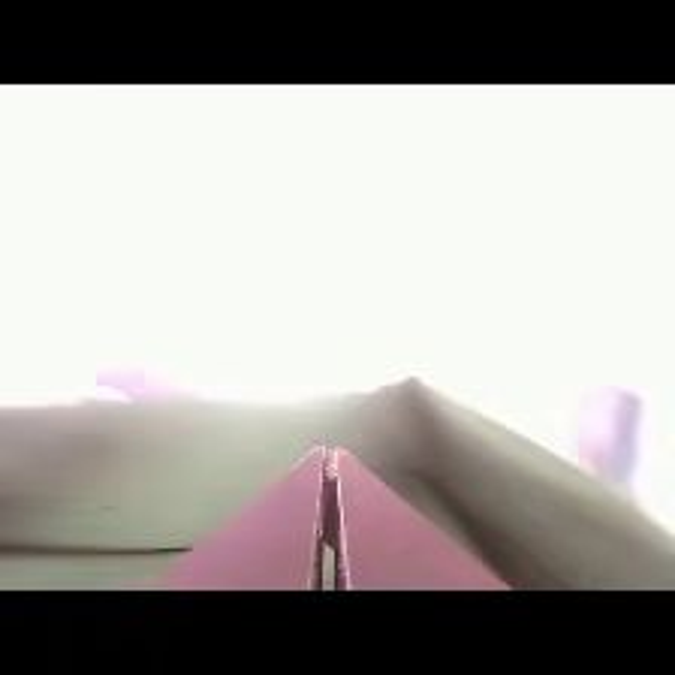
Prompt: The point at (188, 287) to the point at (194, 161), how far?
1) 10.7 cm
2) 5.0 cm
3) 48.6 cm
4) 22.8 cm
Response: 2

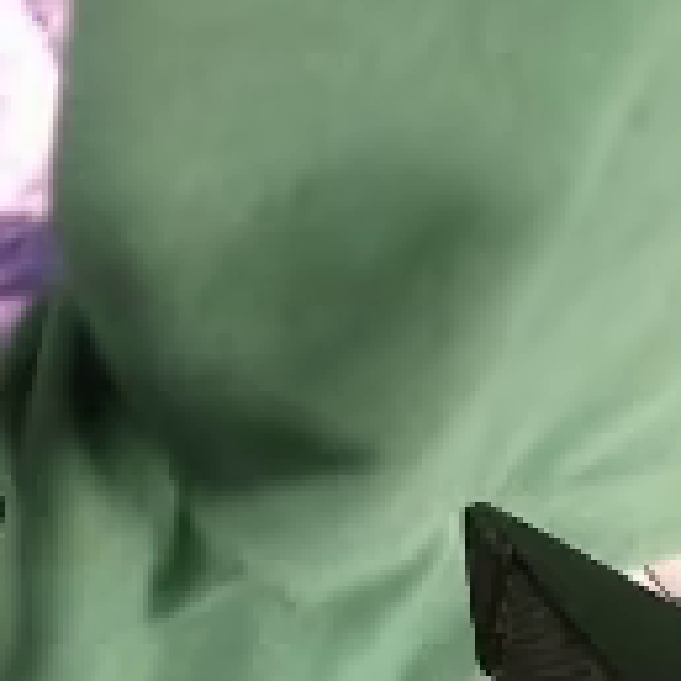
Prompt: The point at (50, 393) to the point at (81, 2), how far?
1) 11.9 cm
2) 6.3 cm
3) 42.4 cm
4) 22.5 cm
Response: 2

